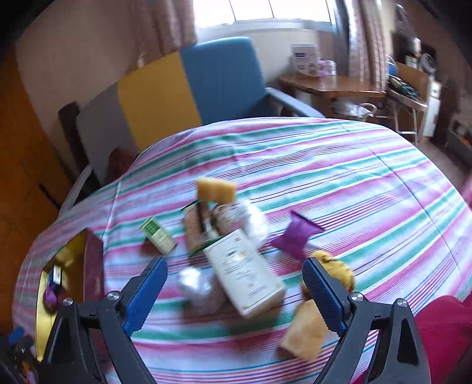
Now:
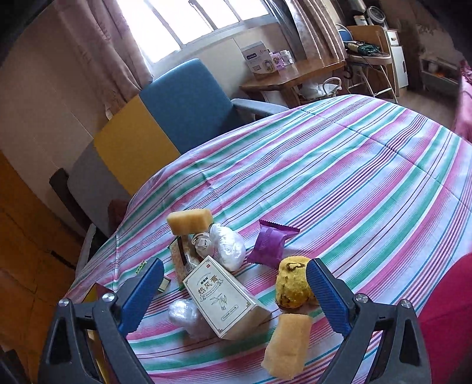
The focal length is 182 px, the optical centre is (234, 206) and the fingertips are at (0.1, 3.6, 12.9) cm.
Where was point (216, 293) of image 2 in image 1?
[244, 269]
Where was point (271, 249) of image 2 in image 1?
[300, 239]
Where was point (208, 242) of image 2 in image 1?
[233, 216]
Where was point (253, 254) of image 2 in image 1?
[280, 240]
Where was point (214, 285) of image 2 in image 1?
[242, 261]
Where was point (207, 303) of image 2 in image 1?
[232, 277]
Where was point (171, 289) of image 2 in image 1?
[177, 254]
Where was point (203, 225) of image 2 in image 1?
[231, 198]
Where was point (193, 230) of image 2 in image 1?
[219, 200]
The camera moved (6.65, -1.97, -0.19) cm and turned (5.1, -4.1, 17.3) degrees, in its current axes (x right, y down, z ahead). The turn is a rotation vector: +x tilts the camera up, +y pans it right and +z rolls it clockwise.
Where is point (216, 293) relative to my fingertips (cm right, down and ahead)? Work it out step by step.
Same point in image 1: (244, 269)
Lens distortion: small
Corrected for the turn = (244, 269) rotated by (-5.1, 4.1, -17.3) degrees = (279, 280)
Shift in x = 279 - 216 = 63 px
Pixels from centre = 279 - 234 = 45 px
Depth = (focal length * move right - pixels from centre * move ahead) / shift = (182 * 6.65 - 45 * (-0.19)) / 63 = (1210.3 - (-8.55)) / 63 = 1218.85 / 63 = 19.3 cm
Right of the camera ≈ -2.1 cm
Down from the camera ≈ 10.1 cm
Offset = (right, down, depth) - fingertips = (-2.1, 10.1, 19.3) - (0.1, 3.6, 12.9) = (-2.2, 6.5, 6.4) cm
Between the fingers? no
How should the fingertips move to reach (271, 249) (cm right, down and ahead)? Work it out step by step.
Same point in image 1: (300, 239)
Lens distortion: small
Corrected for the turn = (300, 239) rotated by (-5.1, 4.1, -17.3) degrees = (326, 233)
Shift in x = 326 - 271 = 55 px
Pixels from centre = 326 - 234 = 92 px
Depth = (focal length * move right - pixels from centre * move ahead) / shift = (182 * 6.65 - 92 * (-0.19)) / 55 = (1210.3 - (-17.48)) / 55 = 1227.78 / 55 = 22.3 cm
Right of the camera ≈ 4.7 cm
Down from the camera ≈ 5.5 cm
Offset = (right, down, depth) - fingertips = (4.7, 5.5, 22.3) - (0.1, 3.6, 12.9) = (4.6, 1.9, 9.4) cm
Between the fingers? no
